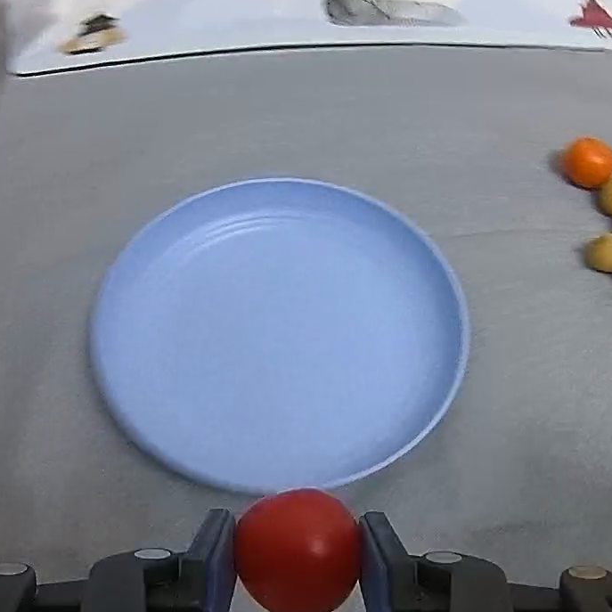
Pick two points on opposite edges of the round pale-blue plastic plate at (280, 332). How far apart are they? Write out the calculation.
Actual size ≈ 20.1 cm
Edge pixels: (89, 351), (467, 319)
Apparent size = √((467 - 89)² + (351 - 319)²) = 379 px
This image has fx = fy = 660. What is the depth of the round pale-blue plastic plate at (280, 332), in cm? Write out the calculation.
Distance from the camera = focal length × actual size / apparent size = 660 × 20.1 / 379 = 35.0 cm
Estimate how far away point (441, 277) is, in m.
0.364
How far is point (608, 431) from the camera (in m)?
0.338
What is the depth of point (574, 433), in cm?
33.9
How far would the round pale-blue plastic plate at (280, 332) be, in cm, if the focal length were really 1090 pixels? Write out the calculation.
Distance from the camera = focal length × actual size / apparent size = 1090 × 20.1 / 379 = 57.8 cm
